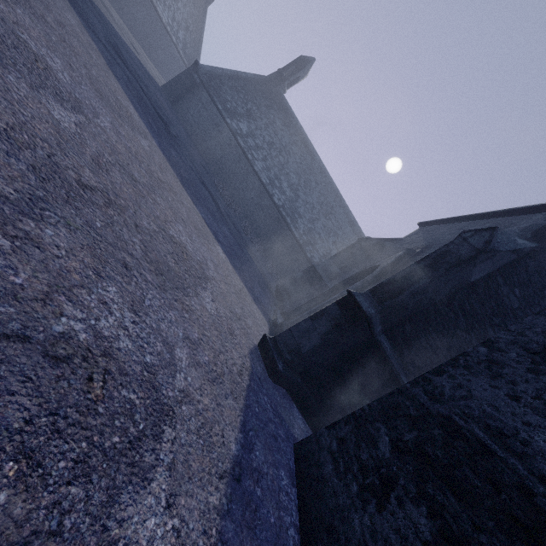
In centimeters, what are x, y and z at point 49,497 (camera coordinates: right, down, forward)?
(-110, 111, 134)

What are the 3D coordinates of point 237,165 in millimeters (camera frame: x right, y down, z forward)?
(-2653, -8021, 20453)

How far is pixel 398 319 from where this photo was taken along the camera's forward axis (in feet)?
20.4

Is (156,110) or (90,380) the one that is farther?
(156,110)

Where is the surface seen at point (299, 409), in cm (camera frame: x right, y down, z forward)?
(60, 314, 626)

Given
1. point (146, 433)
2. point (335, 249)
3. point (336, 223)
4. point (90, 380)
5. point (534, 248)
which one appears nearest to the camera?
point (90, 380)

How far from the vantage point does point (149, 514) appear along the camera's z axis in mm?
1758

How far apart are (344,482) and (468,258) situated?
4499 millimetres

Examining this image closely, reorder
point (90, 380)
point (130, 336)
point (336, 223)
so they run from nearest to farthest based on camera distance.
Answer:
point (90, 380), point (130, 336), point (336, 223)

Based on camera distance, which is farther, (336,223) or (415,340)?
(336,223)

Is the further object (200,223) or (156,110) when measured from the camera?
(156,110)

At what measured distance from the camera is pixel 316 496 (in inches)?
143

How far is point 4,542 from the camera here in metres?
1.13

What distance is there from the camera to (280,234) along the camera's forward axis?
2077 centimetres

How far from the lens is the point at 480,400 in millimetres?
3545

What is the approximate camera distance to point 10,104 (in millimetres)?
2781

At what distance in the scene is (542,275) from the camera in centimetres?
618

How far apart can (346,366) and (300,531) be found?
3366 millimetres

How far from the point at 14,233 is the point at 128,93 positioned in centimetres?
865

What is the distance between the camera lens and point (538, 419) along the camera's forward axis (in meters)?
2.96

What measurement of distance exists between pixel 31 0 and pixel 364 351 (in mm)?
9515

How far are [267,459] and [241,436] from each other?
0.64 metres

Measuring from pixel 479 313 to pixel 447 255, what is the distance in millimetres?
1999
